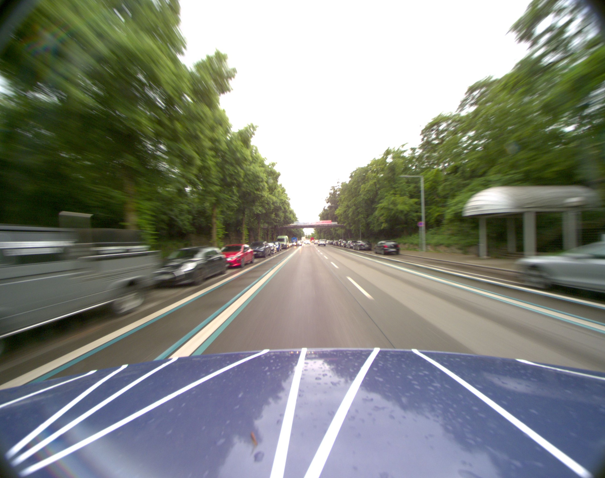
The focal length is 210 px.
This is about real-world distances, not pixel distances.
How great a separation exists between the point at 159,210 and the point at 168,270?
38.3ft

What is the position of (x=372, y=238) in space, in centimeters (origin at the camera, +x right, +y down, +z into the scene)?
(1449, -15, 4409)

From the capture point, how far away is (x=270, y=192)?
31.2 metres

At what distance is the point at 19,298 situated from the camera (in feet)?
10.1

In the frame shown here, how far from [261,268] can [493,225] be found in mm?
16606

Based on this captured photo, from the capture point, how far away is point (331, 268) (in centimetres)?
1206

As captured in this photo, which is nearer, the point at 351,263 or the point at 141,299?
the point at 141,299

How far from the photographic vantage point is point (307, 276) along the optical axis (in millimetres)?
9683

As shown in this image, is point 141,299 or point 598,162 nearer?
point 141,299

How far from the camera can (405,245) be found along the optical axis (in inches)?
1106

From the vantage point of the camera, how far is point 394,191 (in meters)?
29.3

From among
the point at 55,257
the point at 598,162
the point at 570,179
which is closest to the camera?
the point at 55,257

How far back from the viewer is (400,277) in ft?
30.4

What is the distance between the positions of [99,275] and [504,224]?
2255cm

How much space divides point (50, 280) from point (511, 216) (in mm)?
18592

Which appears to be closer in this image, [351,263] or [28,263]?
[28,263]

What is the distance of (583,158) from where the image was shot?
14467 mm

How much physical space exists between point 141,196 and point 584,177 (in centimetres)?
2861

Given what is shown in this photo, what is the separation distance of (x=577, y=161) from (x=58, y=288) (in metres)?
26.2

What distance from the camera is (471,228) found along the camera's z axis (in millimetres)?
16063

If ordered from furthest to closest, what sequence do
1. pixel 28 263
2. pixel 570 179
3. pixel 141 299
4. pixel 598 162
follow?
pixel 570 179
pixel 598 162
pixel 141 299
pixel 28 263

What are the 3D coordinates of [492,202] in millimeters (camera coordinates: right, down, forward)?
(10667, -2014, 11978)

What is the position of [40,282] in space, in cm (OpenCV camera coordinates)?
(-403, 67, 335)
